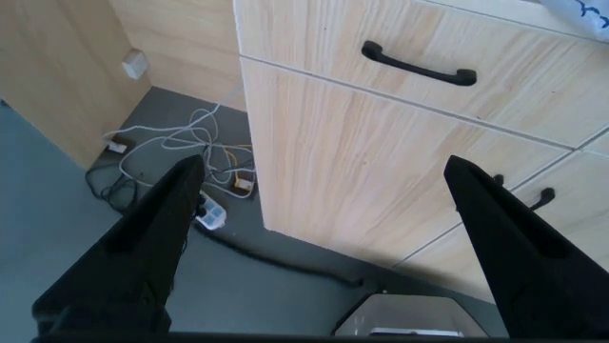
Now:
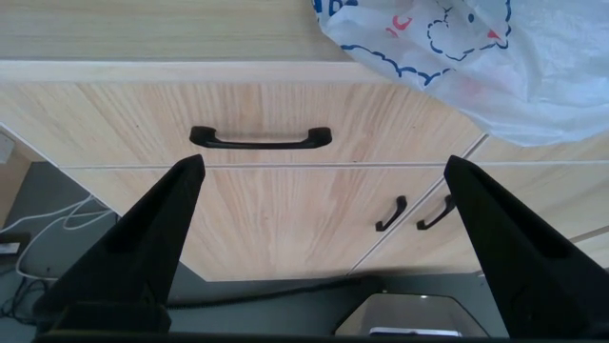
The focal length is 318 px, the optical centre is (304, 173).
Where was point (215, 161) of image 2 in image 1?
[362, 82]
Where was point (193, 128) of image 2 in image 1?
[366, 42]
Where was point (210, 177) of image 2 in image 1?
[347, 99]
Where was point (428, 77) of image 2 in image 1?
[607, 22]
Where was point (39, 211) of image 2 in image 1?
[148, 126]
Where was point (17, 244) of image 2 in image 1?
[125, 146]
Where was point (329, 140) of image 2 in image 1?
[473, 83]
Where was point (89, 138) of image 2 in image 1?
[282, 31]
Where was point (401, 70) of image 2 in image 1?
[586, 10]
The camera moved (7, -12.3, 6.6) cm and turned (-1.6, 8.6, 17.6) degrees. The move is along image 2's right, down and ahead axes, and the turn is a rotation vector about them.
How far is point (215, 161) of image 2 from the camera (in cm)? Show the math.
In image 1: (362, 82)
Lens distortion: small
Without the rotation = (362, 82) rotated by (1.6, -8.6, -17.6) degrees = (283, 67)
Shift in y = 67 - 161 = -94 px
Pixels from centre = 67 - 173 = -106 px
Depth = (focal length × move down - pixels from centre × move ahead) / shift = (318 × (-12.3) - (-106) × 6.6) / (-94) = (-3911.4 - (-699.6)) / (-94) = -3211.8 / (-94) = 34.2 cm
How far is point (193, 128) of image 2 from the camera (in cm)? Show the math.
In image 1: (366, 42)
Lens distortion: small
Without the rotation = (366, 42) rotated by (1.6, -8.6, -17.6) degrees = (275, 27)
Shift in y = 27 - 128 = -101 px
Pixels from centre = 27 - 173 = -146 px
Depth = (focal length × move down - pixels from centre × move ahead) / shift = (318 × (-12.3) - (-146) × 6.6) / (-101) = (-3911.4 - (-963.6)) / (-101) = -2947.8 / (-101) = 29.2 cm
